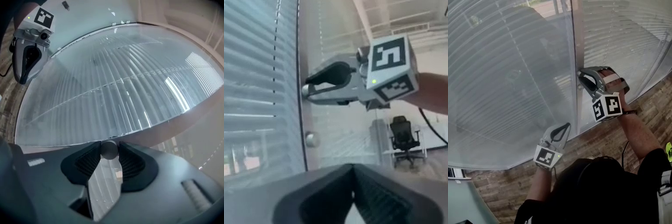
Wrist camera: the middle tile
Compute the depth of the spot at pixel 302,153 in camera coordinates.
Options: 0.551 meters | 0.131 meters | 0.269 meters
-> 0.269 meters
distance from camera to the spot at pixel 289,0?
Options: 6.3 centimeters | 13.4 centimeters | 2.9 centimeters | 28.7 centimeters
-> 28.7 centimeters
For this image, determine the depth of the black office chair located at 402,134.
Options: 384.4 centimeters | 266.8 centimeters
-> 266.8 centimeters
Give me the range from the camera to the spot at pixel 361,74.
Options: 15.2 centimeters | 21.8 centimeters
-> 21.8 centimeters
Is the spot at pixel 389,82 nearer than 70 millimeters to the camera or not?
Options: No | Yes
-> No
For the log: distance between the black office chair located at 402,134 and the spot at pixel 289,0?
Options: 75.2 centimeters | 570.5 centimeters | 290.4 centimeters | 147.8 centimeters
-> 290.4 centimeters
